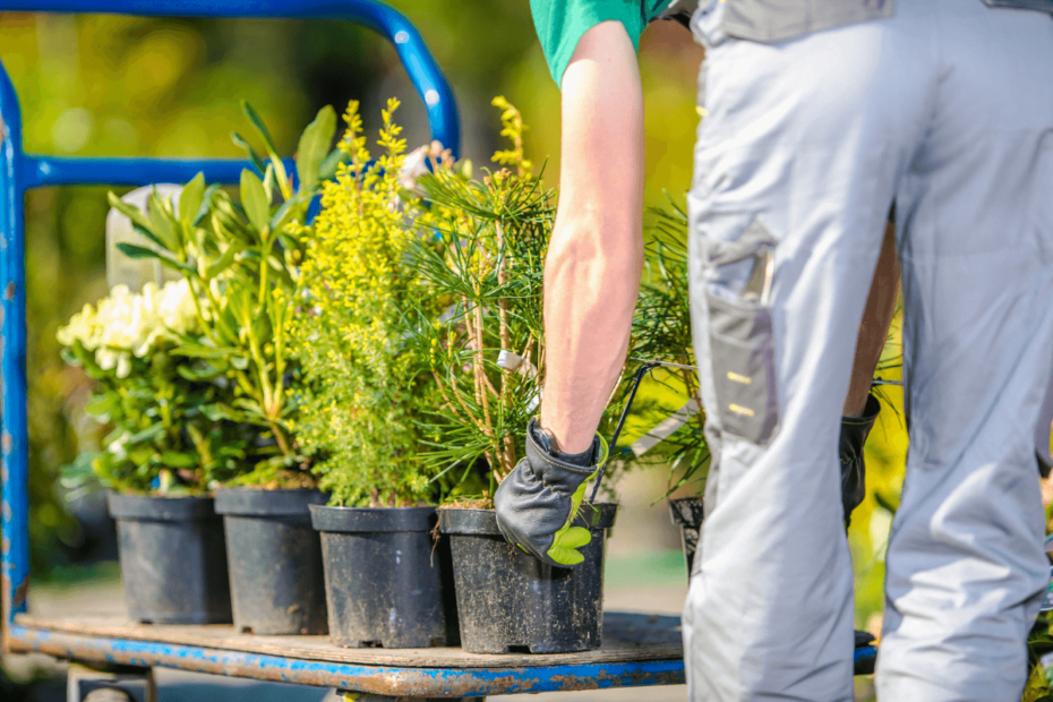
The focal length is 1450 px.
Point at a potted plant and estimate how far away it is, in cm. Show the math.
Pixel: (496, 402)
Opposite edges: (496, 103), (523, 647)
Span in pixels = sqrt((523 - 496)^2 + (647 - 103)^2) = 545 px
Actual span ≈ 68.0 cm
Distance = focal length * actual span / span in pixels = 1450 * 68.0 / 545 = 180.9 cm
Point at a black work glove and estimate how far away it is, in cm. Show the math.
Pixel: (547, 502)
Opposite edges: (537, 420), (539, 559)
Span in pixels = sqrt((539 - 537)^2 + (559 - 420)^2) = 139 px
Actual span ≈ 15.5 cm
Distance = focal length * actual span / span in pixels = 1450 * 15.5 / 139 = 161.7 cm
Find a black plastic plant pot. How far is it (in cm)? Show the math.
Pixel: (525, 588)
Opposite edges: (453, 567), (602, 608)
Span in pixels = sqrt((602 - 453)^2 + (608 - 567)^2) = 155 px
Actual span ≈ 18.7 cm
Distance = focal length * actual span / span in pixels = 1450 * 18.7 / 155 = 174.9 cm
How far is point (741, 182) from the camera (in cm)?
138.2
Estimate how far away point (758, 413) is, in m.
1.38
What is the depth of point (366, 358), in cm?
184.9
